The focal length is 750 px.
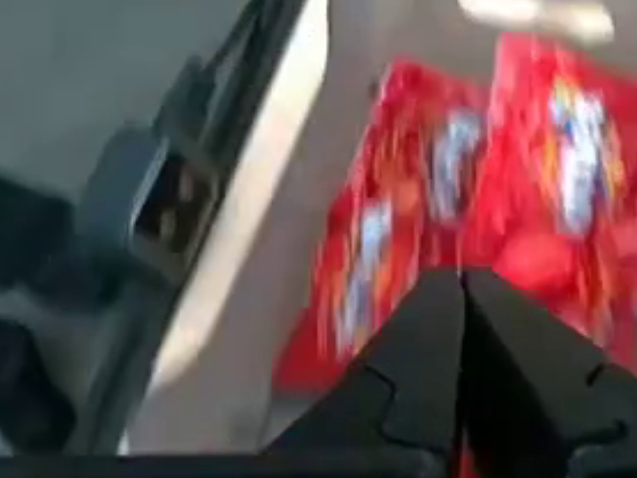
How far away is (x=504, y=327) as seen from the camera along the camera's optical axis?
0.082m

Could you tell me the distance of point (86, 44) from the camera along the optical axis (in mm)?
1513

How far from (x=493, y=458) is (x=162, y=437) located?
227 millimetres

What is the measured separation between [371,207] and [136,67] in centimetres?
127.7

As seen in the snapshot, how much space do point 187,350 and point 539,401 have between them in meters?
0.252

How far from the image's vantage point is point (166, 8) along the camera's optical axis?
1.503 m

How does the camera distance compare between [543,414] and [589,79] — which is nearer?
[543,414]

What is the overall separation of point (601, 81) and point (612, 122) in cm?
1.6

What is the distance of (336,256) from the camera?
0.281 m

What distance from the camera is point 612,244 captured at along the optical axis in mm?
227

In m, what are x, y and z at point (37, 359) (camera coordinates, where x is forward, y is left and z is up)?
(1.160, 0.407, -0.174)

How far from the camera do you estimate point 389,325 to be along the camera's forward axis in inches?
3.32

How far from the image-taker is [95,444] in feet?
0.991

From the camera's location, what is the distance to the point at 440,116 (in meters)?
0.292

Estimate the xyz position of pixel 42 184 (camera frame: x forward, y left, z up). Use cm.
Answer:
(140.6, 49.6, 10.2)

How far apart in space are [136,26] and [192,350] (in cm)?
132.2

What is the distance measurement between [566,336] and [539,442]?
0.055 ft

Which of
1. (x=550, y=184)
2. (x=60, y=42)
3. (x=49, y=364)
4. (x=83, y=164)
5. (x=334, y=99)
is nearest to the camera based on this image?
(x=550, y=184)

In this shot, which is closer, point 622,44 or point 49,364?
point 622,44

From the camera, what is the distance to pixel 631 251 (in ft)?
0.738

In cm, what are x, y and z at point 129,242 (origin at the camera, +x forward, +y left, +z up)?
(27.8, 6.7, -0.1)

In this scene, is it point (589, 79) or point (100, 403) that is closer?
point (589, 79)

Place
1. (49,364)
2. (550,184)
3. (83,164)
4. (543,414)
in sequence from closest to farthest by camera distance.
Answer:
(543,414) → (550,184) → (49,364) → (83,164)
